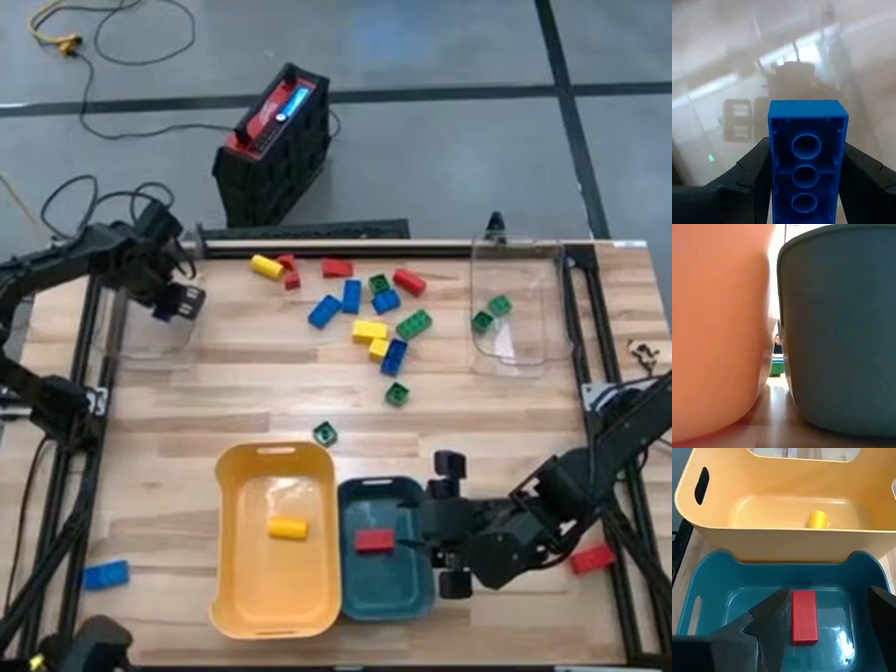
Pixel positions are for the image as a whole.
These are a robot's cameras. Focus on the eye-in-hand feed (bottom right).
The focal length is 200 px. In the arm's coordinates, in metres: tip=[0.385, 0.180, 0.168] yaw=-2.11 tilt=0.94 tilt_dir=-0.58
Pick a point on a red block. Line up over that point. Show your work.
Red block: pixel (804, 616)
Going straight down, the gripper lands at: (811, 648)
Error right in the picture ≈ -0.010 m
Error up in the picture ≈ 0.032 m
Picture right, in the arm's axes = (cos(yaw), sin(yaw)) = (cos(-2.11), sin(-2.11)) = (-0.513, -0.858)
Picture up, in the arm's axes = (-sin(yaw), cos(yaw)) = (0.858, -0.513)
Move = error right × picture right + error up × picture up = -0.010 × (-0.513, -0.858) + 0.032 × (0.858, -0.513) = (0.033, -0.008) m
Target = tip + move = (0.385, 0.180) + (0.033, -0.008) = (0.418, 0.172) m
Length of the move = √(0.033² + (-0.008)²) = 0.034 m
Already lined up (within 0.02 m)? 0.034 ≥ 0.02, so no
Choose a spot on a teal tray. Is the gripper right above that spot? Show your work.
Teal tray: pixel (710, 597)
Going straight down, the gripper lands at: (811, 648)
Error right in the picture ≈ -0.116 m
Error up in the picture ≈ 0.044 m
Picture right, in the arm's axes = (cos(yaw), sin(yaw)) = (cos(-2.11), sin(-2.11)) = (-0.513, -0.858)
Picture up, in the arm's axes = (-sin(yaw), cos(yaw)) = (0.858, -0.513)
Move = error right × picture right + error up × picture up = -0.116 × (-0.513, -0.858) + 0.044 × (0.858, -0.513) = (0.097, 0.077) m
Target = tip + move = (0.385, 0.180) + (0.097, 0.077) = (0.482, 0.257) m
Length of the move = √(0.097² + 0.077²) = 0.124 m
Lined up (within 0.02 m)? 0.124 ≥ 0.02, so no
